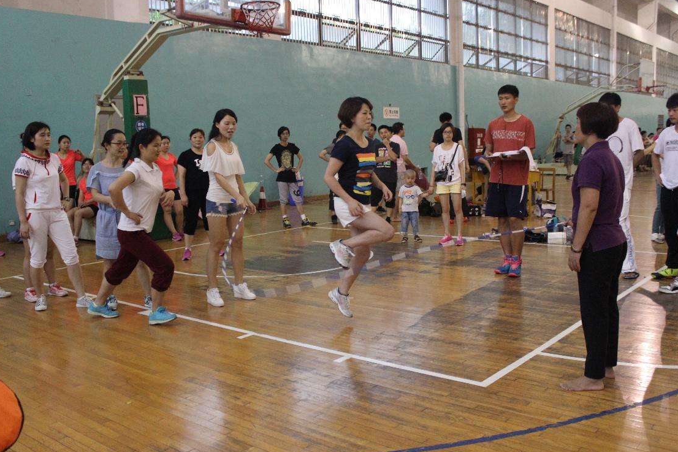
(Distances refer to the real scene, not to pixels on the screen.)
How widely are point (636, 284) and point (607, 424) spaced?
10.6 ft

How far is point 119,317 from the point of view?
540cm

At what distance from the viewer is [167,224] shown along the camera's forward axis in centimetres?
996

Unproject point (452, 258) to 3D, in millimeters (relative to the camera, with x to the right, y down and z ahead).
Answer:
(1426, 408, 7535)

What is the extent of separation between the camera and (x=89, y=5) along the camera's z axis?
464 inches

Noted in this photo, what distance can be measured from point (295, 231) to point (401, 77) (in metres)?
9.79

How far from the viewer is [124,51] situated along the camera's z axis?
39.5ft

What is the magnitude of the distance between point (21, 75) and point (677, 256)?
34.8ft

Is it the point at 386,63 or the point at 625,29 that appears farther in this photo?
the point at 625,29

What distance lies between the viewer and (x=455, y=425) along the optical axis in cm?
306

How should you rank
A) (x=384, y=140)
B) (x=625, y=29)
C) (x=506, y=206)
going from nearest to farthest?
1. (x=506, y=206)
2. (x=384, y=140)
3. (x=625, y=29)

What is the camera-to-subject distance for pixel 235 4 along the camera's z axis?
9.29 m

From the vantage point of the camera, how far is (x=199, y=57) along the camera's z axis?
44.1 ft

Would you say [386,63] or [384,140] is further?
[386,63]

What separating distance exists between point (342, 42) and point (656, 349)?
14.5 meters

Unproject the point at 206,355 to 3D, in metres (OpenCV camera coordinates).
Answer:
(-0.95, 0.93, 4.31)

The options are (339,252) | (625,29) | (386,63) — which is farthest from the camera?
(625,29)

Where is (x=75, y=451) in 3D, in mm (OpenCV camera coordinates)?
(-1294, 1103, 2932)

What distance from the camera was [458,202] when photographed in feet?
27.3

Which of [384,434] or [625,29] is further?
[625,29]

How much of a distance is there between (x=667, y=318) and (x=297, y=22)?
42.5 ft

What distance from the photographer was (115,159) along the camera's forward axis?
5.47 m

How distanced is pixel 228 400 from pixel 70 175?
8512 millimetres
